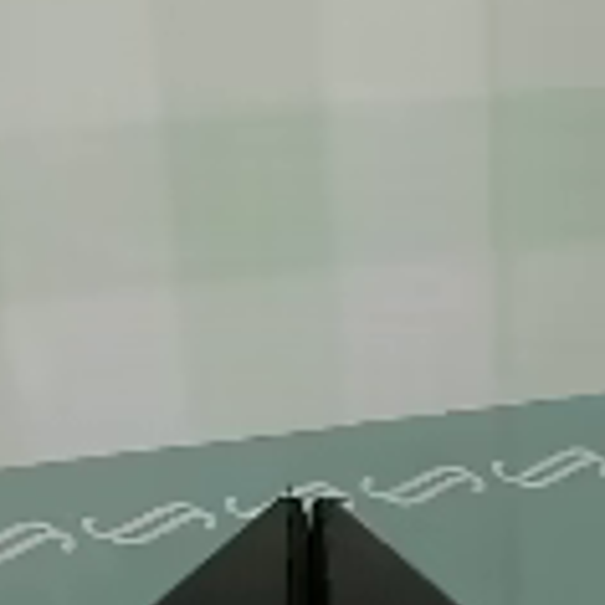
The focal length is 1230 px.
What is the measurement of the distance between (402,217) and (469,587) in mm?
100

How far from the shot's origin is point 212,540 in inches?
12.08

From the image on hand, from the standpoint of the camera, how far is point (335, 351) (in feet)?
0.999

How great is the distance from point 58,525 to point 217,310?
66 millimetres

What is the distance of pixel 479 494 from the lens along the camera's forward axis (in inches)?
12.54

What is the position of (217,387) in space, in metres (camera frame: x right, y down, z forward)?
(-0.021, 0.021, 0.301)

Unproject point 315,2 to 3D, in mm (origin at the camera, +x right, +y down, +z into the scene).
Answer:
(3, -69, 288)

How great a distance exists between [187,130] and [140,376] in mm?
60

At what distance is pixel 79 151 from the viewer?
0.285 m

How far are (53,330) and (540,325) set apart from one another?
0.398 feet

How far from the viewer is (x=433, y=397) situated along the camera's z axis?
0.312 metres

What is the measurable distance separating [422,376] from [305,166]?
61 mm

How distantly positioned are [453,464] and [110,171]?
11.4cm

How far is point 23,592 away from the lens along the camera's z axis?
301mm

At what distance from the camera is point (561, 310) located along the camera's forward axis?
12.35 inches

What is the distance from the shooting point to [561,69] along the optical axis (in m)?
0.301

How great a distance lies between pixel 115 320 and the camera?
0.961 feet

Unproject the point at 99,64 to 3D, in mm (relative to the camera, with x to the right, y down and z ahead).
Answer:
(-46, -54, 282)
